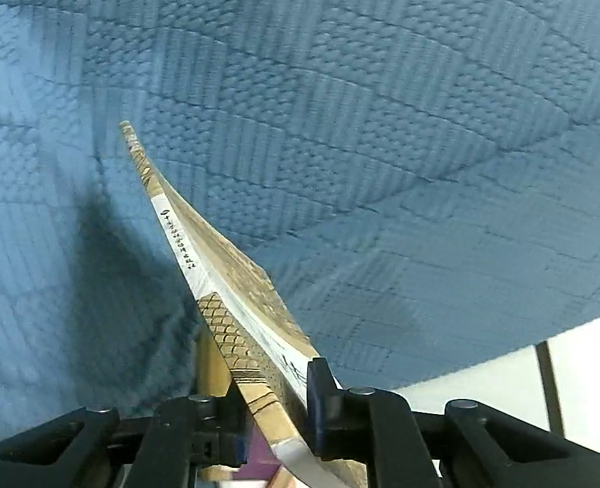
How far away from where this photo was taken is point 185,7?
343 mm

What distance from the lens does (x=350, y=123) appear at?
1.433ft

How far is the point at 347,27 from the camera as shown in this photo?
363 millimetres

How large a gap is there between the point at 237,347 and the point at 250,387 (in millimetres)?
16

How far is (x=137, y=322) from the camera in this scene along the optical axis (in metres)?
0.40

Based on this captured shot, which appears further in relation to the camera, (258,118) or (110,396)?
(258,118)

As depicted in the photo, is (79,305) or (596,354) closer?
(79,305)

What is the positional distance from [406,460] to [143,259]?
15.42 inches

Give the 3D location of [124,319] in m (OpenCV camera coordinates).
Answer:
(-0.152, 0.064, 0.382)

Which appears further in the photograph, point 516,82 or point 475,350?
point 475,350

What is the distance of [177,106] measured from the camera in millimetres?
409

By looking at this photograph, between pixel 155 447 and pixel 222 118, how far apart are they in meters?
0.38

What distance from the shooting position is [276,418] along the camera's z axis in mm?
113

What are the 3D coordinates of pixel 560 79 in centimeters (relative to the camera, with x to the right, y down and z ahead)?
(26.4, -17.0, 39.8)

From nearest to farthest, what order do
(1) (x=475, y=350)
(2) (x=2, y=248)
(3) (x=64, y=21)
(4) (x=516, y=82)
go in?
(2) (x=2, y=248) < (3) (x=64, y=21) < (4) (x=516, y=82) < (1) (x=475, y=350)

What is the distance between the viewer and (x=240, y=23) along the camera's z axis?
1.172 feet

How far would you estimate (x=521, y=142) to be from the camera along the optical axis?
1.444 feet

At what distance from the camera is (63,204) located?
347 millimetres

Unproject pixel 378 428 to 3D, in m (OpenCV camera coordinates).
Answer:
(0.016, 0.036, 0.087)

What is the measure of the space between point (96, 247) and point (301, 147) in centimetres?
21.3

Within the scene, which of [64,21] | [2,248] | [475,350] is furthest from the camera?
[475,350]

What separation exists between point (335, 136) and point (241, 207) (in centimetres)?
12.3

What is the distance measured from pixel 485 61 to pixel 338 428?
0.40m
